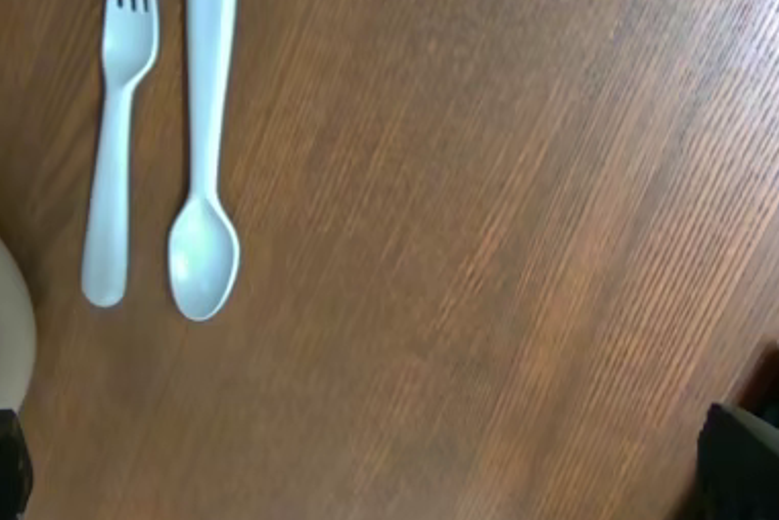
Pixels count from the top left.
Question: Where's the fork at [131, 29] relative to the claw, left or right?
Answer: For the fork at [131, 29], it's left.

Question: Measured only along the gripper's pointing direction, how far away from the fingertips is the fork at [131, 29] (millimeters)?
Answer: That'd be 227 millimeters.

